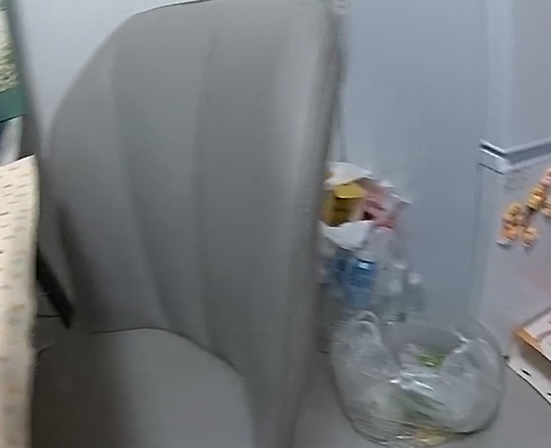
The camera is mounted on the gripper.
How far does pixel <454, 273> lie from the point of view of this shot in cm?
104 cm.

Between pixel <61, 289> and pixel <295, 21>, what's the distance in cm?
86 cm.

What's the distance to pixel <295, 21> from the camera position in cm?
45 cm.

